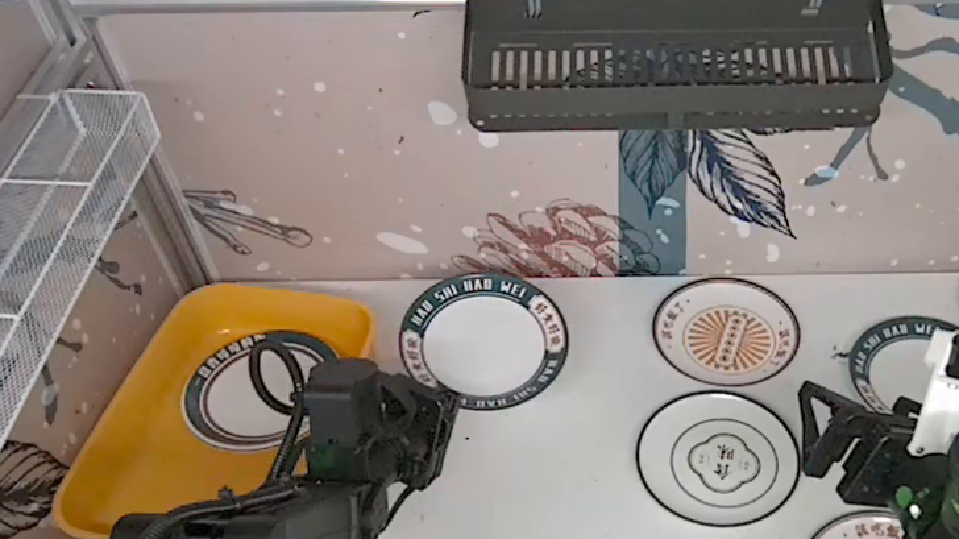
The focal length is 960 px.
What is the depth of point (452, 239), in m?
1.216
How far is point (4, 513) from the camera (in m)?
0.886
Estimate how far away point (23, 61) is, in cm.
93.5
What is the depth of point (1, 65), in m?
0.937
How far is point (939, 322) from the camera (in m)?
1.176
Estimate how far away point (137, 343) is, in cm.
109.7
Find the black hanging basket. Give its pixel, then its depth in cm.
(600, 67), 107.2 cm
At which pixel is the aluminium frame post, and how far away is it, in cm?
(115, 70), 101.2 cm
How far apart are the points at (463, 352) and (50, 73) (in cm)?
48.0
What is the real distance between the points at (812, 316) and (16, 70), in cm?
89.4
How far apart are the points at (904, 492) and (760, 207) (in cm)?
59.6
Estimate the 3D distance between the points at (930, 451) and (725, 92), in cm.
53.1
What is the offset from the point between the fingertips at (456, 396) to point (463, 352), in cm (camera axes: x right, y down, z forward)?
0.1, -4.6, 3.7
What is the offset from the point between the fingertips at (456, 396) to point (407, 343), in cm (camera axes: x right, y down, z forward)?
-5.5, -5.5, 2.2
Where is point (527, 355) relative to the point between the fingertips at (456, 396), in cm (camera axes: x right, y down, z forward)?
7.0, -4.3, 3.6
